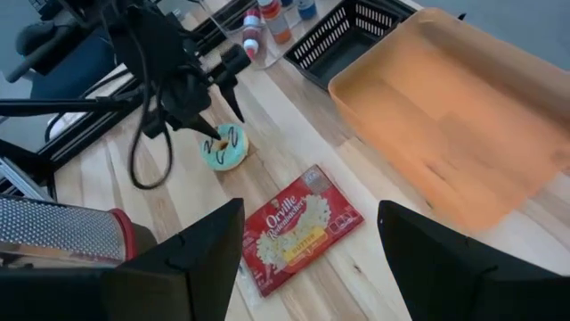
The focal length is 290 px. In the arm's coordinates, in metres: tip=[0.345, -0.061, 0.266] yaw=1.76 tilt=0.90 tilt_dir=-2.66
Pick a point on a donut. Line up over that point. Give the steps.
Donut: at (224, 152)
Where the gripper would land: (373, 281)
Offset right in the image ≈ -0.200 m
Offset up in the image ≈ 0.194 m
Image right, in the arm's axes = (cos(yaw), sin(yaw)) = (cos(1.76), sin(1.76)) = (-0.188, 0.982)
Image up, in the arm's axes = (-sin(yaw), cos(yaw)) = (-0.982, -0.188)
Move = offset right * image right + offset up * image up = -0.200 * (-0.188, 0.982) + 0.194 * (-0.982, -0.188) = (-0.153, -0.233) m
Target = tip + move = (0.345, -0.061) + (-0.153, -0.233) = (0.192, -0.294) m
Length of the move = sqrt((-0.153)^2 + (-0.233)^2) = 0.279 m
Lined up to begin with (within 0.02 m)? 0.279 >= 0.02, so no
